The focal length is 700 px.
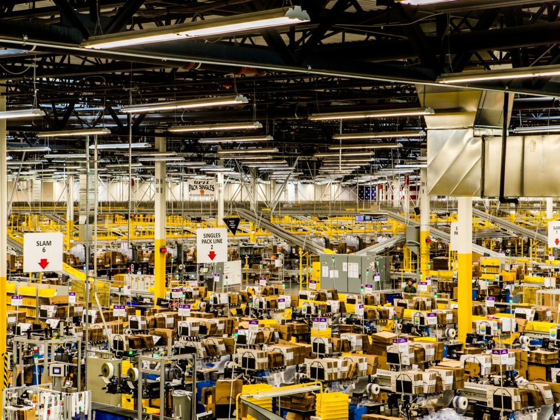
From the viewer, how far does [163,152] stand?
778 inches

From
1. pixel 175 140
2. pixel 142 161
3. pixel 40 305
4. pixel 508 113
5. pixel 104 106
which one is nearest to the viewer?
pixel 508 113

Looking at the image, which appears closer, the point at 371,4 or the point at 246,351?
the point at 371,4

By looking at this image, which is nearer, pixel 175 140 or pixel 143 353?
pixel 143 353

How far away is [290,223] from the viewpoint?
39.5 metres

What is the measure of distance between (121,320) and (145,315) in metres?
1.37

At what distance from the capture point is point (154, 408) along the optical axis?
12324 mm

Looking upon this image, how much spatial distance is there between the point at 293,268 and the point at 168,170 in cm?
1052

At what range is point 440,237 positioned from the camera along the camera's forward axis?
98.8ft

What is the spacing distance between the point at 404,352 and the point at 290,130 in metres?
12.9

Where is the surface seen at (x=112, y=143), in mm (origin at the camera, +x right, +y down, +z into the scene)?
(-6053, -2403, 25081)

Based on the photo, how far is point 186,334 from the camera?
1767 cm

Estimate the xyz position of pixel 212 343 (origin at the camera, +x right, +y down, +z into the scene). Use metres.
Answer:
(-1.56, 3.08, 16.12)

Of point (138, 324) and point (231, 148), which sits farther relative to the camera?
point (231, 148)

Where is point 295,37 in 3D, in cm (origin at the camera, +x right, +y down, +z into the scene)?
(29, -315, 1268)

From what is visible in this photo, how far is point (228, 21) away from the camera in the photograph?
216 inches

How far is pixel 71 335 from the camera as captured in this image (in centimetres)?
1636

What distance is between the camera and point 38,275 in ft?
103

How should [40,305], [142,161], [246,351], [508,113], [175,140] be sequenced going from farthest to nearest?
[142,161], [175,140], [40,305], [246,351], [508,113]

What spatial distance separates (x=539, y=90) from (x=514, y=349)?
26.2 feet

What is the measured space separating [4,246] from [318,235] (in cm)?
2763

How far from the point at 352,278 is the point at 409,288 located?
295cm

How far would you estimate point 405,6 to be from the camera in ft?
26.0
